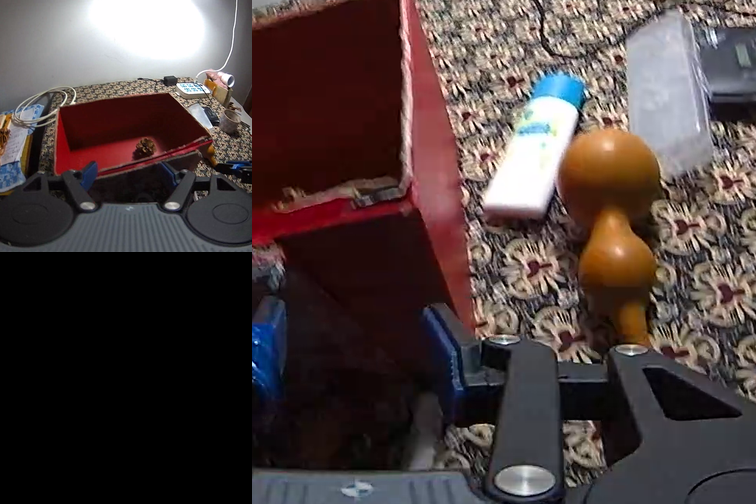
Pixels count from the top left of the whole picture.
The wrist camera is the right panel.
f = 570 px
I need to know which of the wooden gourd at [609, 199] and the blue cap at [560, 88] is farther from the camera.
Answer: The blue cap.
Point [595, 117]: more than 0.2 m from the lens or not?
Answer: Yep.
